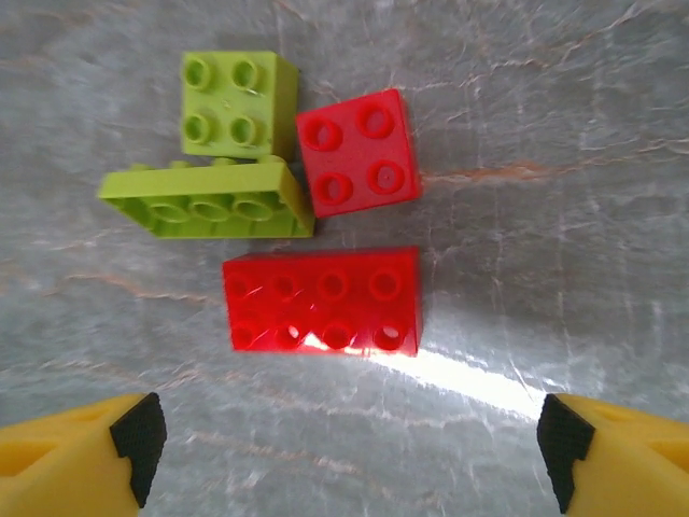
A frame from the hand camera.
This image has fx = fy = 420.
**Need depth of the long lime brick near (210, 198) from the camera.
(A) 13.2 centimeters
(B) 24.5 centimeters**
(A)

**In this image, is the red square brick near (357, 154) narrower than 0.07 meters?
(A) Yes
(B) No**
(A)

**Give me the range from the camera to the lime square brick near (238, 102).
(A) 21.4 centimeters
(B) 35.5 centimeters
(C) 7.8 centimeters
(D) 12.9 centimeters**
(D)

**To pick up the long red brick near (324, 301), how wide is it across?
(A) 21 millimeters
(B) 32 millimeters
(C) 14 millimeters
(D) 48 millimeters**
(B)

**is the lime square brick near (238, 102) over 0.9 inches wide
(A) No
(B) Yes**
(B)

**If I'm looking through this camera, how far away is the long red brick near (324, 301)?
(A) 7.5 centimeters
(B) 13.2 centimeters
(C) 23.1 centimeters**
(B)

